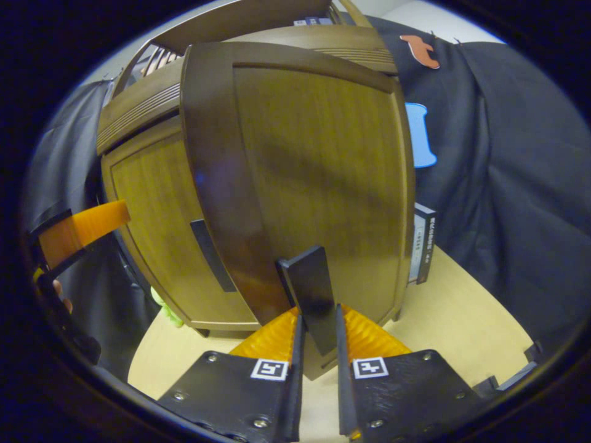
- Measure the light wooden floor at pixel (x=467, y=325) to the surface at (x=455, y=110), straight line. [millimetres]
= 808
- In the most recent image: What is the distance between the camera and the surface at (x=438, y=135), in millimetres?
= 524
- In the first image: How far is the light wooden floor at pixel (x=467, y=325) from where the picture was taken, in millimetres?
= 271
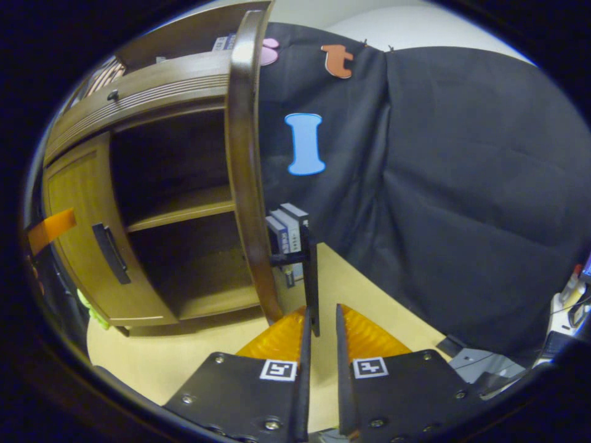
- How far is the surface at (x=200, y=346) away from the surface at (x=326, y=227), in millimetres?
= 835
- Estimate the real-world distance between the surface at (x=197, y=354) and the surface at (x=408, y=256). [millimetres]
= 1032
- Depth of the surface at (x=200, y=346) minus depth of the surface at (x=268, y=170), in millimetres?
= -416
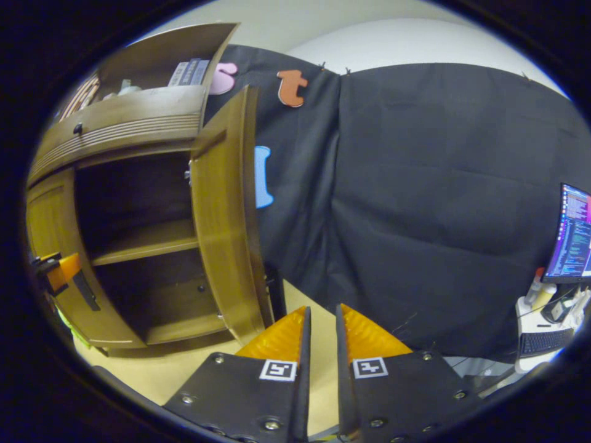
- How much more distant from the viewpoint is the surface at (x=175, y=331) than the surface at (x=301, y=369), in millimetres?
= 329
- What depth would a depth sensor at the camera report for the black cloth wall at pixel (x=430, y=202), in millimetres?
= 678
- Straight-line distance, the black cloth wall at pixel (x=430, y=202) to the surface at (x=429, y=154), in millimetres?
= 248
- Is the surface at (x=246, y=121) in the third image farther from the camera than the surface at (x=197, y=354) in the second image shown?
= nope
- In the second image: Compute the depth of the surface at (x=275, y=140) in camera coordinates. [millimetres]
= 767
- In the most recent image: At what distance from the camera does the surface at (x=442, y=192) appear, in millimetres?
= 629
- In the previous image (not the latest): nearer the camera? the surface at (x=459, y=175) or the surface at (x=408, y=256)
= surface at (x=459, y=175)
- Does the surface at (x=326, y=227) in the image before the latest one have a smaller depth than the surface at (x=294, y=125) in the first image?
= nope
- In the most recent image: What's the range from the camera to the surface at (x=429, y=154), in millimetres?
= 661
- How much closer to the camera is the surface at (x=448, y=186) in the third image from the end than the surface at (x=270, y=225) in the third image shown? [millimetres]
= 404
